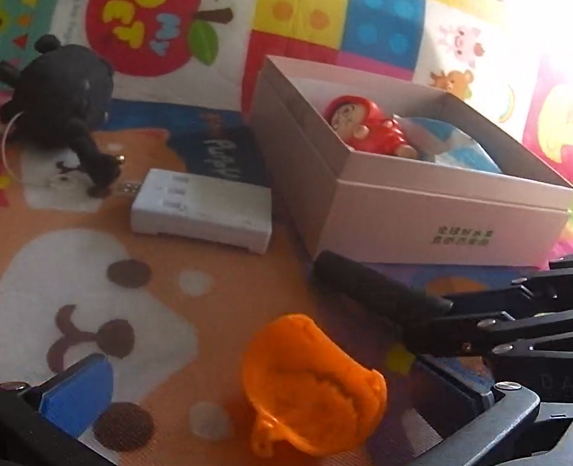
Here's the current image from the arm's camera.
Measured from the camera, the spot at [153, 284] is 216 millimetres away.
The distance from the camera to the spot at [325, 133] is 251 millimetres.
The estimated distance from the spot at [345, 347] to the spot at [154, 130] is 244 millimetres.
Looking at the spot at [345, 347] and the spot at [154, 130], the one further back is the spot at [154, 130].
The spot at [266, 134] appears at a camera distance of 354 millimetres.
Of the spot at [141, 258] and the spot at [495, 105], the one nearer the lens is the spot at [141, 258].
